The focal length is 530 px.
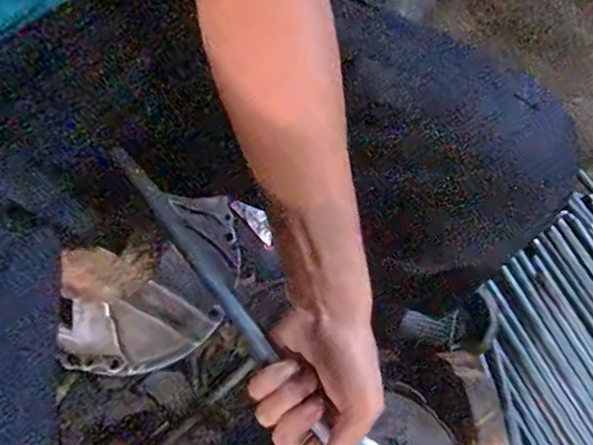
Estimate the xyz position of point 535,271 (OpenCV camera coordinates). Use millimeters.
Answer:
(362, 76, 762)

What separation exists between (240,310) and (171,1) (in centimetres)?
20.5

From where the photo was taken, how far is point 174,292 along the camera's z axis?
2.315 feet

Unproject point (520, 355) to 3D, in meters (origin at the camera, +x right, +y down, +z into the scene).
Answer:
(0.334, 0.199, 0.744)

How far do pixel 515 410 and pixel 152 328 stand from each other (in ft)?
1.747

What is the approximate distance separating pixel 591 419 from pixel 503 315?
200 millimetres

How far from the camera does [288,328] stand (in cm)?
36.0

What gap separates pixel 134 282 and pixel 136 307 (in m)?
0.060

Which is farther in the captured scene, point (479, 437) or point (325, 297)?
point (479, 437)

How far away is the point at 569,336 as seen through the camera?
74.0 centimetres

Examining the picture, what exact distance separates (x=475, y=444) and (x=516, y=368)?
191 mm

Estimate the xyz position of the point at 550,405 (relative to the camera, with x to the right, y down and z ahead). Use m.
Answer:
(0.375, 0.271, 0.726)

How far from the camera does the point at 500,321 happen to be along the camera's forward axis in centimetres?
74.7

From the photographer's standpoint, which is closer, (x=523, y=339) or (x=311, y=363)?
(x=311, y=363)

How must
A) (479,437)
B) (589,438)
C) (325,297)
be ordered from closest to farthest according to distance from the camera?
(325,297), (479,437), (589,438)

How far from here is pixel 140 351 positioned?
0.735m

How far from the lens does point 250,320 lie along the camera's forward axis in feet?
1.251

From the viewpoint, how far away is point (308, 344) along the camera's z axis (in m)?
0.353

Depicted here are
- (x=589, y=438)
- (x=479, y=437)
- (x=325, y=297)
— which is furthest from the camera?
(x=589, y=438)

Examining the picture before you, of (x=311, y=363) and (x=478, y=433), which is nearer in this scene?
(x=311, y=363)

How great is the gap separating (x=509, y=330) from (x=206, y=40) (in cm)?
61.0

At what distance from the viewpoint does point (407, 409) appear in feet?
2.019

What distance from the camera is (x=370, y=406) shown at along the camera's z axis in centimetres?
33.0
